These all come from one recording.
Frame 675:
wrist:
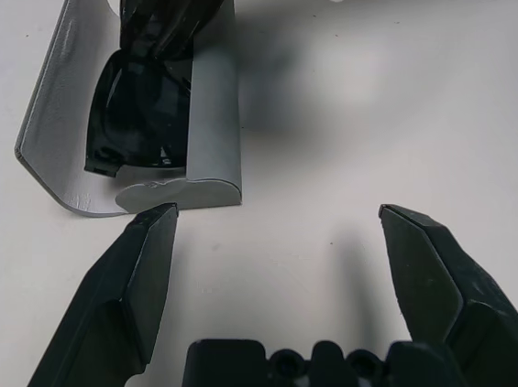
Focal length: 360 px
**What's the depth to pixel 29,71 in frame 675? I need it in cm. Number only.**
23.5

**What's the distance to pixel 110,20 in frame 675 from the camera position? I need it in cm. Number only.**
23.6

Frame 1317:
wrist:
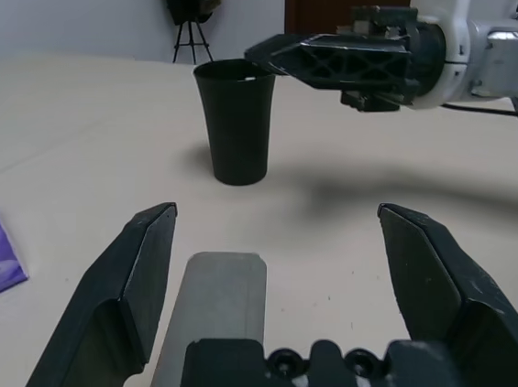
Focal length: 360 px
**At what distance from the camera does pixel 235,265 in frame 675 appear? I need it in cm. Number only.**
15.8

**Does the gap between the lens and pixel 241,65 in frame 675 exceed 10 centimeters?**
Yep

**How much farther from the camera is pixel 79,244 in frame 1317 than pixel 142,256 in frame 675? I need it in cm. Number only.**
22.5

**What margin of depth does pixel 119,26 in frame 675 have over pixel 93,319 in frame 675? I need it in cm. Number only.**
18.0

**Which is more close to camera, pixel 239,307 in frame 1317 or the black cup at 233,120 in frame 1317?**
pixel 239,307 in frame 1317

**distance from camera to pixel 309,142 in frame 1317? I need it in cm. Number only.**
46.9

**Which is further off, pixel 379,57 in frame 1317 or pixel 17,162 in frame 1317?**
pixel 17,162 in frame 1317

